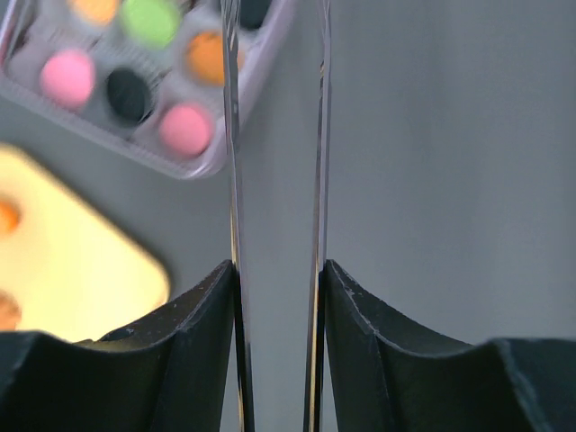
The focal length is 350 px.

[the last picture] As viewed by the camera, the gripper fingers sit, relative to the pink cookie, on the right.
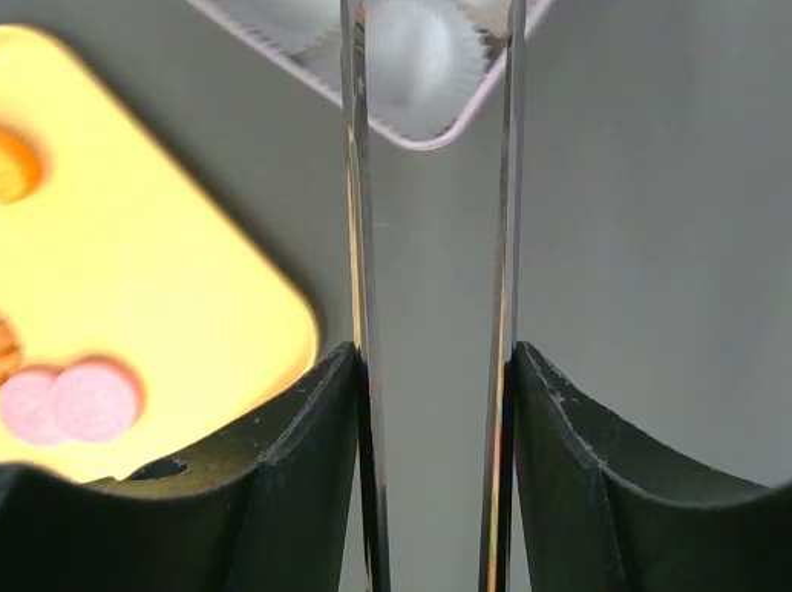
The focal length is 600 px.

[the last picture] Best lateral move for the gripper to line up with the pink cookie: left.
